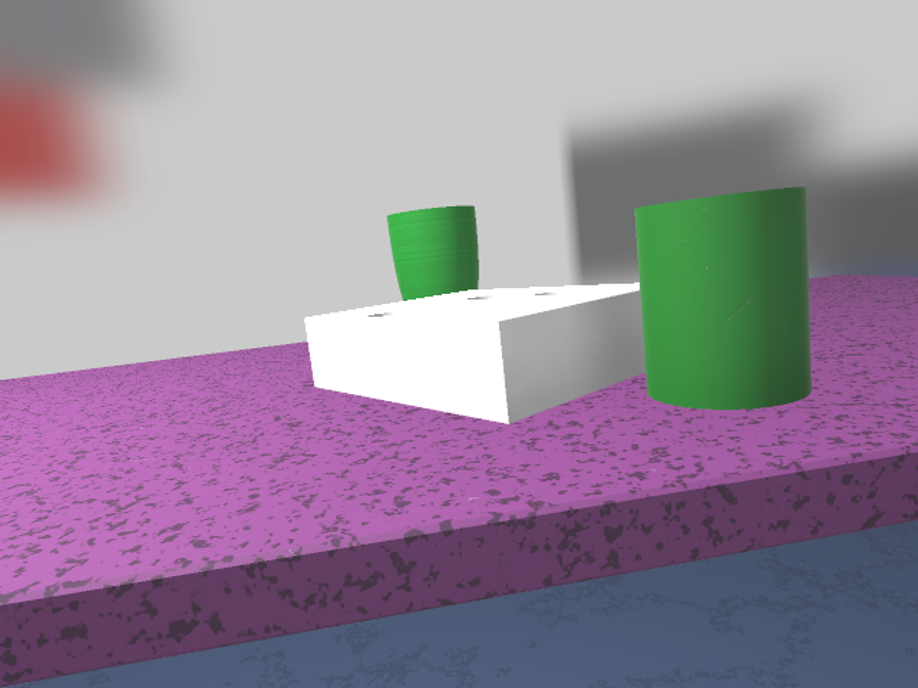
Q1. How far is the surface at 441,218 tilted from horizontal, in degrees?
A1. 90

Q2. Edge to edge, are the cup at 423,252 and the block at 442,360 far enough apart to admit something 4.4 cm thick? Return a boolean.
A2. True

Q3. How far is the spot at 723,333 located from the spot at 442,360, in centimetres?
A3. 14.6

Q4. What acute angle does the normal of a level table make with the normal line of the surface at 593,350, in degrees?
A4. 90

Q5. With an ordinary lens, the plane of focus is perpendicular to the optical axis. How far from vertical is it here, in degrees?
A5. 8

